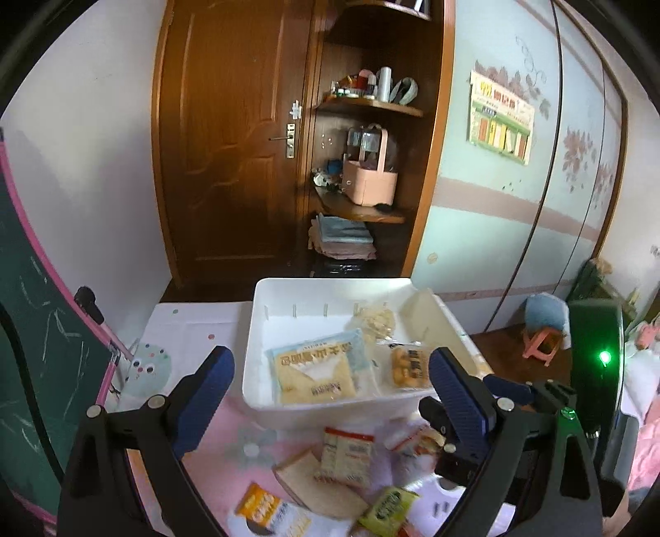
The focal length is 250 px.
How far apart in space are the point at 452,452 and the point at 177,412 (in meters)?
0.134

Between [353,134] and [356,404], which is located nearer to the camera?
[356,404]

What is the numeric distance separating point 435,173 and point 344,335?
0.682 meters

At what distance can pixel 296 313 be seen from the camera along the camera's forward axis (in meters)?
0.480

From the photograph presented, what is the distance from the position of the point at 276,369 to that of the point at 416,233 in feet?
2.422

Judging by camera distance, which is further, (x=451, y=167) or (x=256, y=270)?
(x=256, y=270)

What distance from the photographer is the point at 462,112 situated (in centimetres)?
65.3

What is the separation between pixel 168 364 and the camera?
13.82 inches

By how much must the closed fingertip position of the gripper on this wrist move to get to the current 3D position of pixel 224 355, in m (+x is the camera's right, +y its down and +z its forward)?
(-0.046, -0.001, -0.028)

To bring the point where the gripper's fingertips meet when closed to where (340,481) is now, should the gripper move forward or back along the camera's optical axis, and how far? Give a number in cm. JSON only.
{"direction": "forward", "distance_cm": 9.2}

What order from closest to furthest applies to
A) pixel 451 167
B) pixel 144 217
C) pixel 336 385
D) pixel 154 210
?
pixel 336 385
pixel 451 167
pixel 144 217
pixel 154 210

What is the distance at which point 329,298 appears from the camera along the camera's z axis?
47.0cm

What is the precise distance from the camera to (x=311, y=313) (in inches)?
19.05

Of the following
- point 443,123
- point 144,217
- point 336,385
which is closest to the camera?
point 336,385

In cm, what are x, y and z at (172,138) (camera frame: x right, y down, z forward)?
(-85.5, -77.9, 103.9)

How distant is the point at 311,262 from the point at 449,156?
1026 millimetres

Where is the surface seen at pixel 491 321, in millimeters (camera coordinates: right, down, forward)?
(1041, 262, 1370)

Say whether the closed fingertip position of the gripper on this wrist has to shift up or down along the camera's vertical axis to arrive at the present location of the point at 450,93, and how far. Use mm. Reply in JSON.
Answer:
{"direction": "up", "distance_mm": 651}

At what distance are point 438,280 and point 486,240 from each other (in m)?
0.303

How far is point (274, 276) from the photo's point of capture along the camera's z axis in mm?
1653

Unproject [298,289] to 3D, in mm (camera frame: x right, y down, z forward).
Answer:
(-52, 17, 451)

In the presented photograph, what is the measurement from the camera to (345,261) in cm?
121.4

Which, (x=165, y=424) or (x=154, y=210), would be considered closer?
(x=165, y=424)

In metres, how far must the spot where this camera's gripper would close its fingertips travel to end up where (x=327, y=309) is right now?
0.355

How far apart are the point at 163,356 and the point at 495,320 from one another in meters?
1.712

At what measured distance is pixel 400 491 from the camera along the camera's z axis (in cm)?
21.4

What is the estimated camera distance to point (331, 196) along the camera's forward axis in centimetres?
106.3
